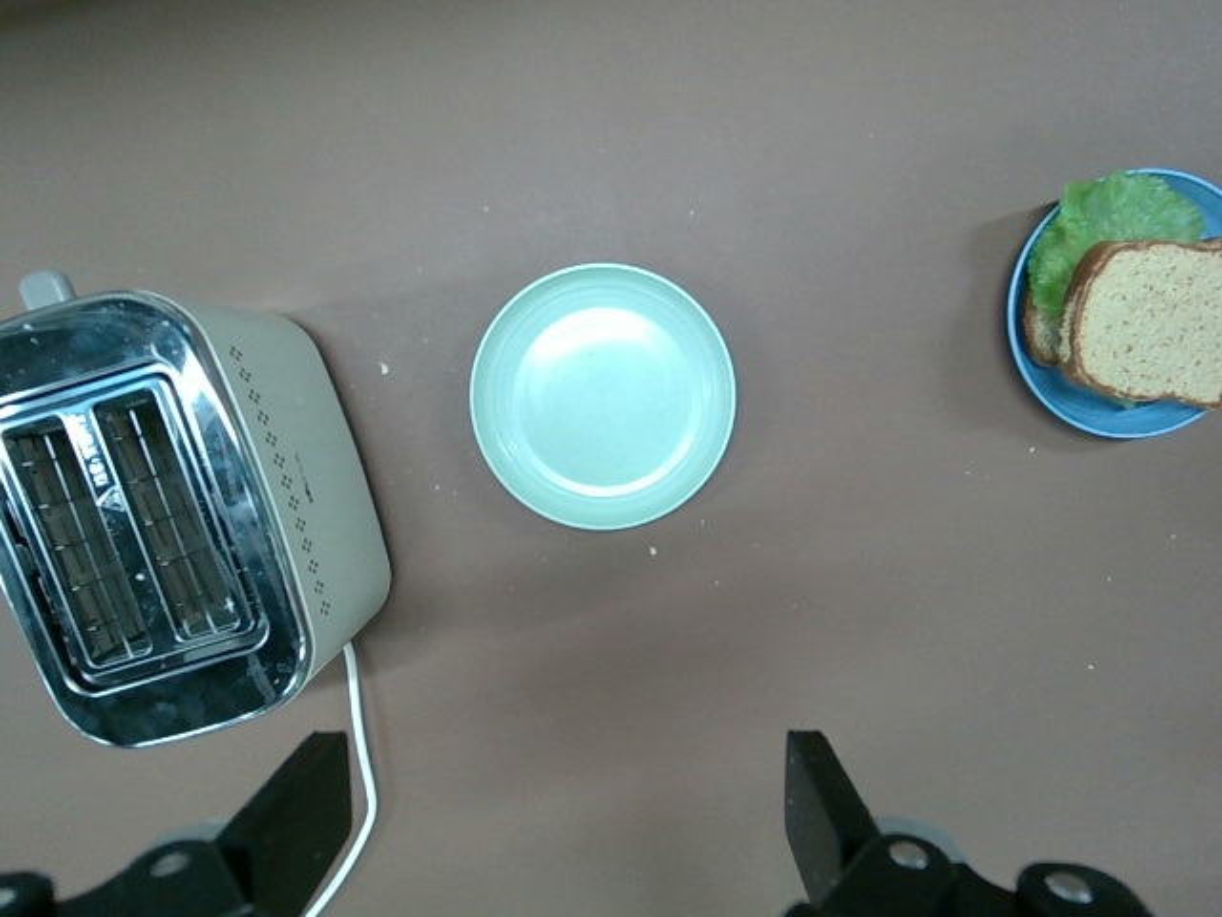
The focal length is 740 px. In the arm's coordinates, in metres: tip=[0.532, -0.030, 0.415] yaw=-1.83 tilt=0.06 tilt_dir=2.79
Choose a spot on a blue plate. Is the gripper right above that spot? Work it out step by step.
Blue plate: at (604, 371)
Going straight down, the gripper lands at: (607, 466)
Offset right in the image ≈ -0.001 m
Offset up in the image ≈ 0.072 m
Image right, in the arm's axes = (cos(yaw), sin(yaw)) = (cos(-1.83), sin(-1.83)) = (-0.256, -0.967)
Image up, in the arm's axes = (-sin(yaw), cos(yaw)) = (0.967, -0.256)
Move = offset right * image right + offset up * image up = -0.001 * (-0.256, -0.967) + 0.072 * (0.967, -0.256) = (0.070, -0.017) m
New position = tip + move = (0.532, -0.030) + (0.070, -0.017) = (0.602, -0.047) m
Length of the move = sqrt(0.070^2 + (-0.017)^2) = 0.072 m
Lined up (within 0.02 m)? 0.072 >= 0.02, so no
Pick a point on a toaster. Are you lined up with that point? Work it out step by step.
Toaster: at (193, 553)
Going straight down, the gripper lands at: (607, 466)
Offset right in the image ≈ -0.241 m
Offset up in the image ≈ -0.026 m
Image right, in the arm's axes = (cos(yaw), sin(yaw)) = (cos(-1.83), sin(-1.83)) = (-0.256, -0.967)
Image up, in the arm's axes = (-sin(yaw), cos(yaw)) = (0.967, -0.256)
Move = offset right * image right + offset up * image up = -0.241 * (-0.256, -0.967) + (-0.026) * (0.967, -0.256) = (0.037, 0.240) m
New position = tip + move = (0.532, -0.030) + (0.037, 0.240) = (0.569, 0.210) m
Length of the move = sqrt(0.037^2 + 0.240^2) = 0.243 m
Lined up (within 0.02 m)? 0.243 >= 0.02, so no
